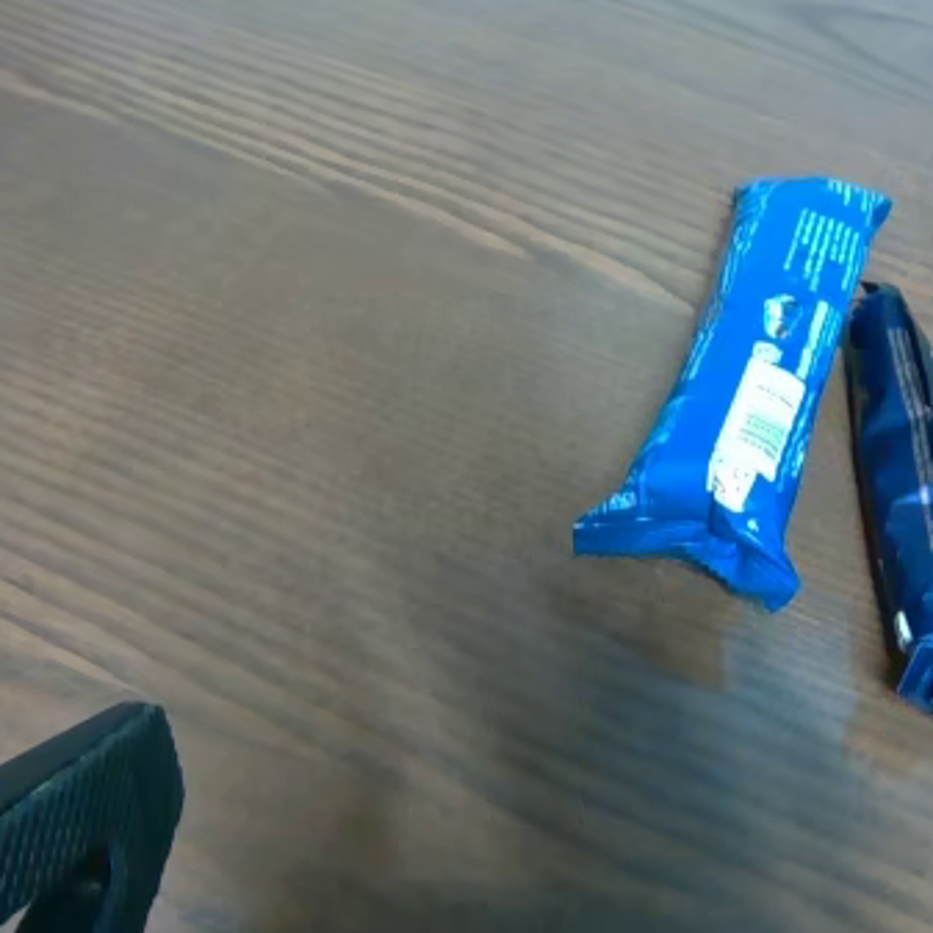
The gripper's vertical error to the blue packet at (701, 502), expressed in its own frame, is 4 centimeters down.
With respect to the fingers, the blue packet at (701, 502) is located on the right.
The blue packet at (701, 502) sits 22 centimeters from the camera.
